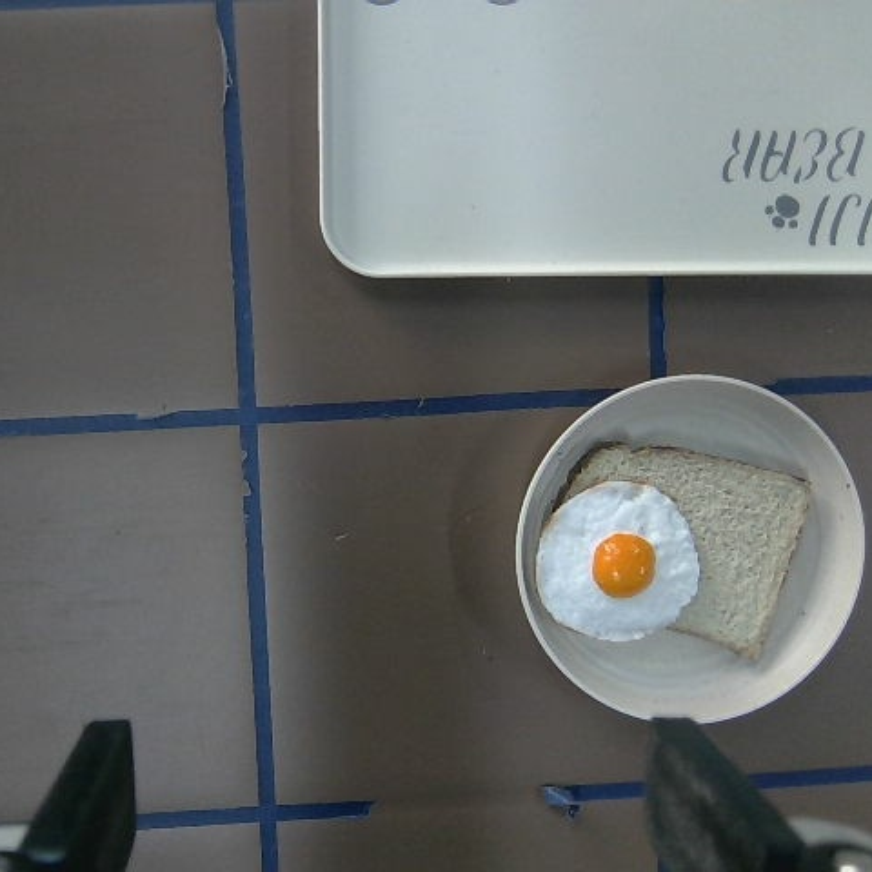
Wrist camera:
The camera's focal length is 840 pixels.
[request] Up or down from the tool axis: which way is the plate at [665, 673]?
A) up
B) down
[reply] B) down
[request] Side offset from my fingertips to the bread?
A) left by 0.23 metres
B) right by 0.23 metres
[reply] B) right by 0.23 metres
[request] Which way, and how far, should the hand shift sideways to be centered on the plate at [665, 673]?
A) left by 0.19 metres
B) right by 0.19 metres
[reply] B) right by 0.19 metres
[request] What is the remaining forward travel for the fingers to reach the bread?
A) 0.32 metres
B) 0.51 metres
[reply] A) 0.32 metres
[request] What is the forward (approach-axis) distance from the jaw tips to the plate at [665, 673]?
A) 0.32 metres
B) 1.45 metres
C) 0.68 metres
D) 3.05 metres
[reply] A) 0.32 metres
